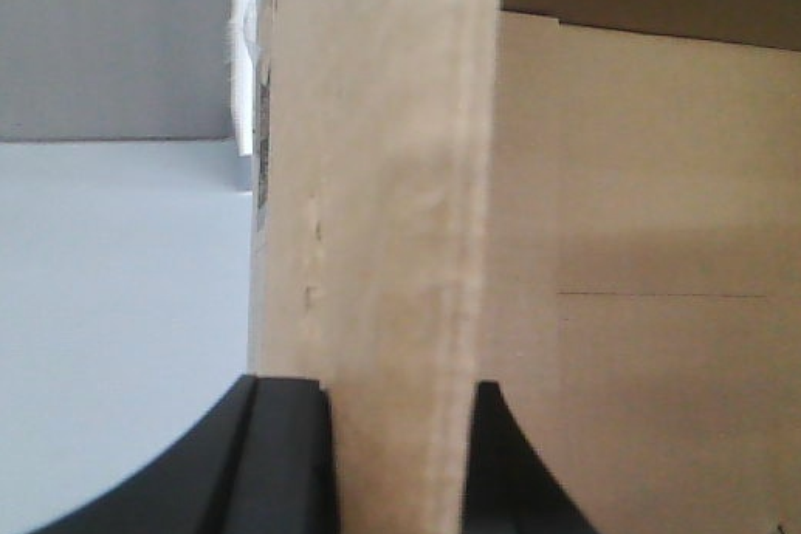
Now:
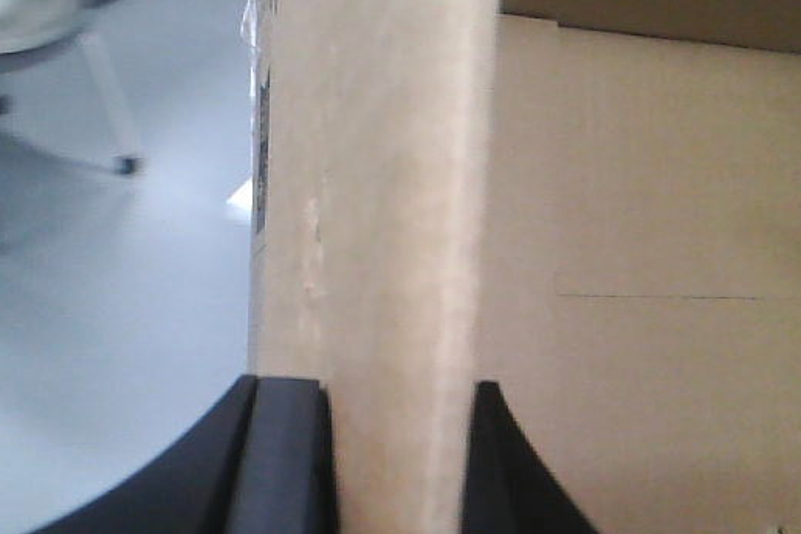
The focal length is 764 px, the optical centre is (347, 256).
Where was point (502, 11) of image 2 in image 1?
[503, 9]
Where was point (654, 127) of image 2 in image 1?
[649, 127]
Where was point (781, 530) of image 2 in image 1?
[781, 527]
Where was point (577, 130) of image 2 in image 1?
[572, 130]
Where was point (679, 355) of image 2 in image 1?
[674, 353]
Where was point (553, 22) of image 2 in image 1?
[554, 19]
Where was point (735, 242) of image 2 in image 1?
[729, 241]
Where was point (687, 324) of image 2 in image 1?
[681, 322]
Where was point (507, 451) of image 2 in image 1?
on the gripper
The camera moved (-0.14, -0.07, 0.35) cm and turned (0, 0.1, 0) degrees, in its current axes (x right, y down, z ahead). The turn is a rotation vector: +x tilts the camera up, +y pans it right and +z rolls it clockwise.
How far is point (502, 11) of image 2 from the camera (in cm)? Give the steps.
Same point in image 1: (503, 9)
Lens distortion: small
Without the rotation = (503, 9) rotated by (0, -0.1, 0) degrees = (502, 9)
Shift in y = 9 − 11 = -2 px, too small to triangulate
Estimated depth ≈ 36.6 cm
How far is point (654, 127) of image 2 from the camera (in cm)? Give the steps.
Same point in image 1: (649, 127)
Lens distortion: small
Without the rotation = (649, 127) rotated by (0, -0.1, 0) degrees = (647, 127)
Shift in x = 647 − 654 = -7 px, too small to triangulate
Estimated depth ≈ 37.2 cm
